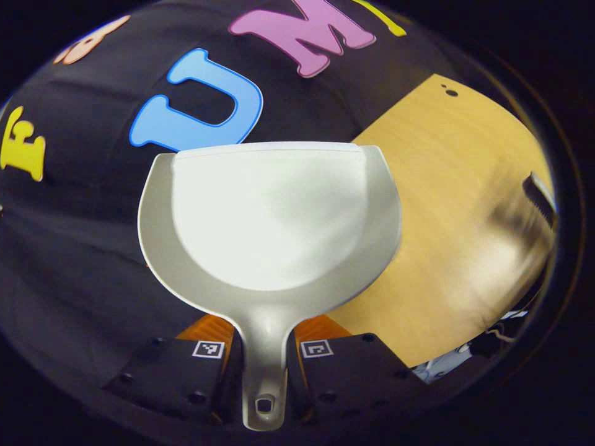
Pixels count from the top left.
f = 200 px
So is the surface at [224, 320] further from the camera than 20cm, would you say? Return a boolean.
false
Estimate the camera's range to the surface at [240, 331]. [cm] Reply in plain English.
Along the camera's viewing axis, the surface at [240, 331] is 9.3cm out.
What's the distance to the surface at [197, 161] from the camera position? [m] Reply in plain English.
In camera coordinates, the surface at [197, 161] has a depth of 0.142m.
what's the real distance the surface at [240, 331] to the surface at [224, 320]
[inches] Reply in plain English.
The segment joining the surface at [240, 331] and the surface at [224, 320] has a length of 0.5in.
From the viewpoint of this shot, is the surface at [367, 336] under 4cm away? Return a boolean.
false
